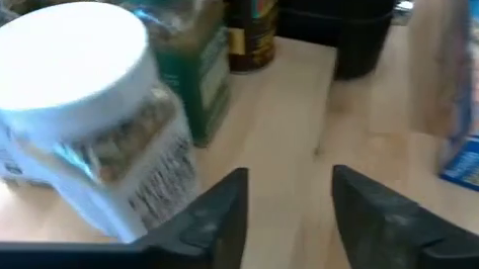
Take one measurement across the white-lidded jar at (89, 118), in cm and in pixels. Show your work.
Real size: about 4.5 cm
Edge pixels: (36, 162), (155, 66)
Apparent size = sqrt((155 - 36)^2 + (162 - 66)^2) = 153 px
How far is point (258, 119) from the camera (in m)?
0.211
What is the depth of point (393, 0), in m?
0.253
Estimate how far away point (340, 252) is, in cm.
20.2
